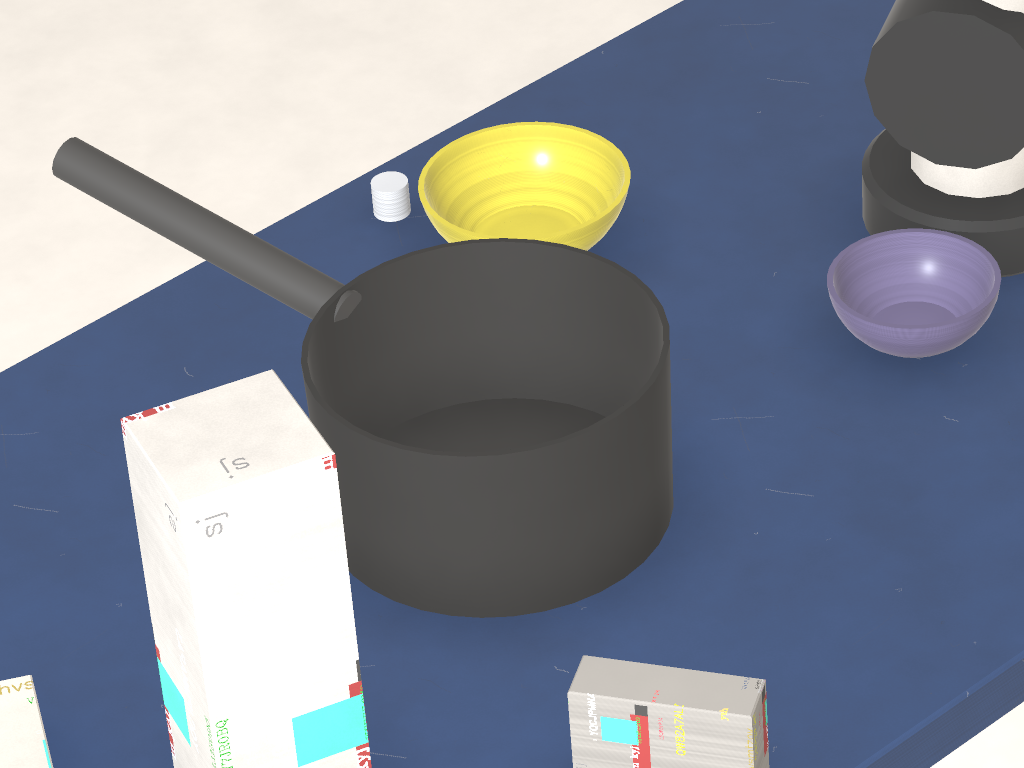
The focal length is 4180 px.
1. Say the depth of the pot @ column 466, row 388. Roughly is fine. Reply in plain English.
It's 7 ft away.
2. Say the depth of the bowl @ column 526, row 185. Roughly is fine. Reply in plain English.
It's 7 ft away.
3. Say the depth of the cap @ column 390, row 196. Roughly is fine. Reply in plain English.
It's 7 ft away.
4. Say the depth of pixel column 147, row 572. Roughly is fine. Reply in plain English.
It's 6 ft away.
